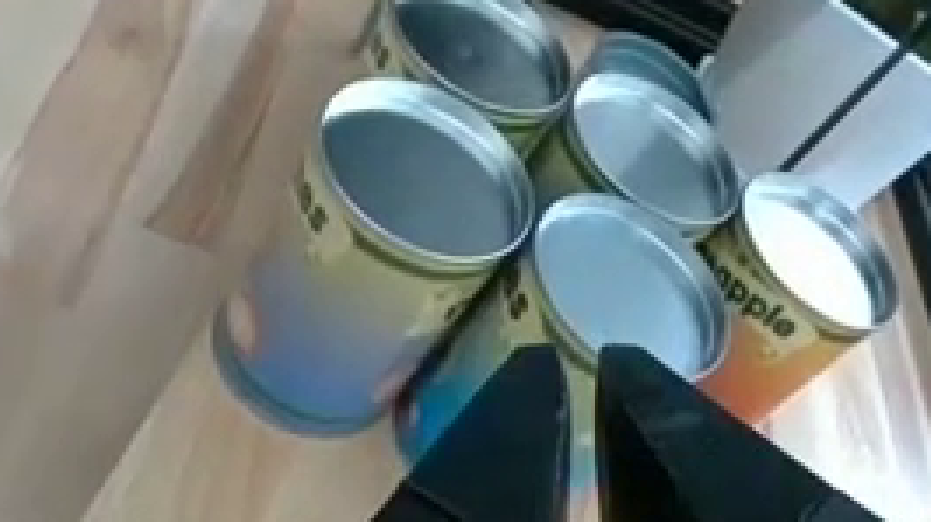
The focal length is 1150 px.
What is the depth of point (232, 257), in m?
0.446
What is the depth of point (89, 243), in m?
0.419
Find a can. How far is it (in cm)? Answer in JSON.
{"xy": [404, 225], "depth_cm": 30.2}
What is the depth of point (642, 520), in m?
0.085
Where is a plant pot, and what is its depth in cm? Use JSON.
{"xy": [806, 47], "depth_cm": 56.1}
